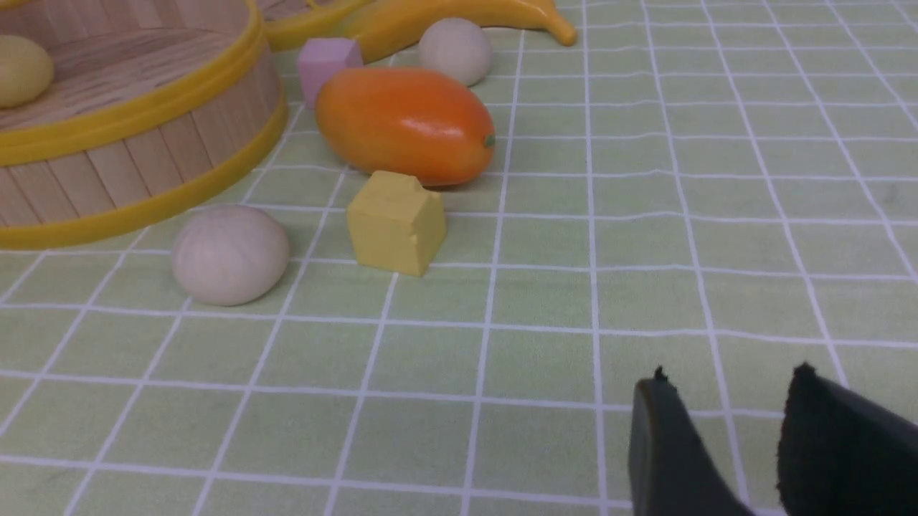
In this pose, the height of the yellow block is 36mm.
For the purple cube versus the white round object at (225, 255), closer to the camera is the white round object.
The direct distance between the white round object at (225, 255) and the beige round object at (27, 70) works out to 221mm.
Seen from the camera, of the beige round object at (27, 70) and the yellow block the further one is the beige round object.
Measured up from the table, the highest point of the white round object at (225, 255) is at 37mm.
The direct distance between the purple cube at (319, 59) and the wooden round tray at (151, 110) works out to 122mm.
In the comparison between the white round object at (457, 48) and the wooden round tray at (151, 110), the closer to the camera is the wooden round tray.
